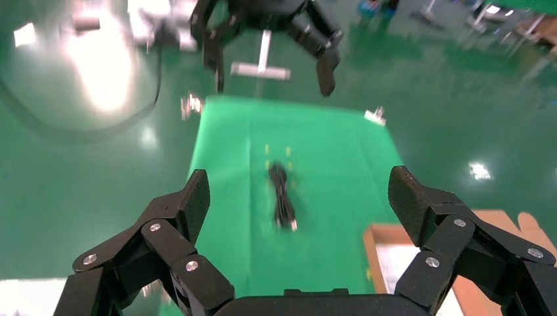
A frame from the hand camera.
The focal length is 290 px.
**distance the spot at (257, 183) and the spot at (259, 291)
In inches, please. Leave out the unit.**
7.6

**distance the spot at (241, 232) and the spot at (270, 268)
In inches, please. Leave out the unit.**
3.1

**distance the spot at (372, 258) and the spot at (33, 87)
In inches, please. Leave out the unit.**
28.0

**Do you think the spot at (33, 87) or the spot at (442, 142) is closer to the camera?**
spot at (33, 87)

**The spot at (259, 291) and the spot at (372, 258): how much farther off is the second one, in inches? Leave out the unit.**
2.8

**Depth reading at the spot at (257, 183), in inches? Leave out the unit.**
21.9

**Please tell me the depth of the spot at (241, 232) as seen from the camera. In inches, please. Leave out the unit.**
19.6

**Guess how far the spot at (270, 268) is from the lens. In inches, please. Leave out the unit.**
19.0

